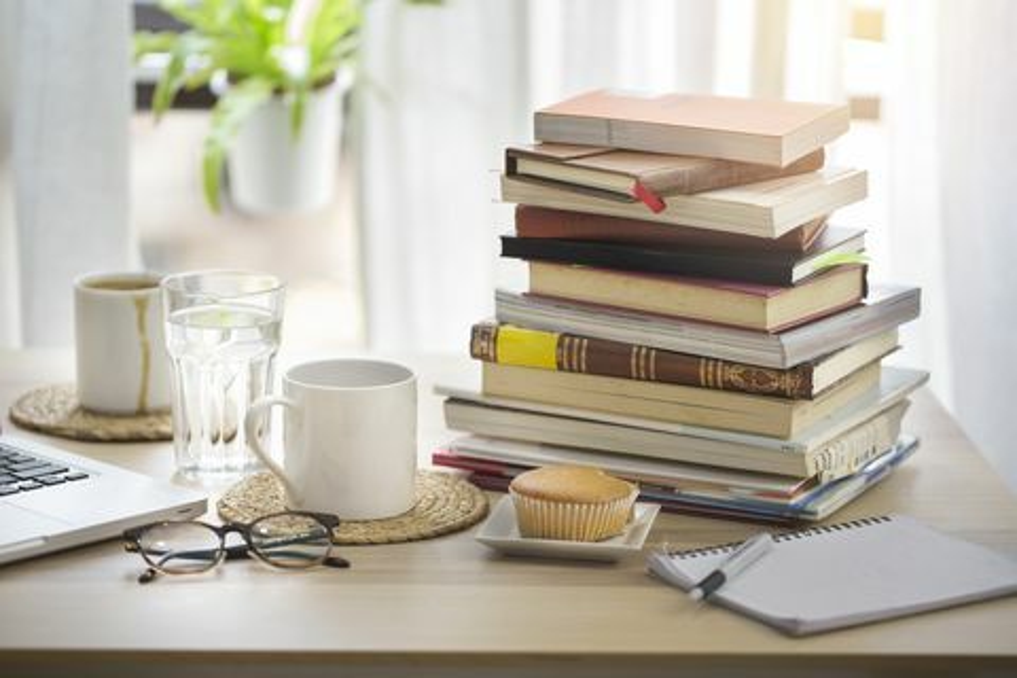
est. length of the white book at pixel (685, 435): 1 ft
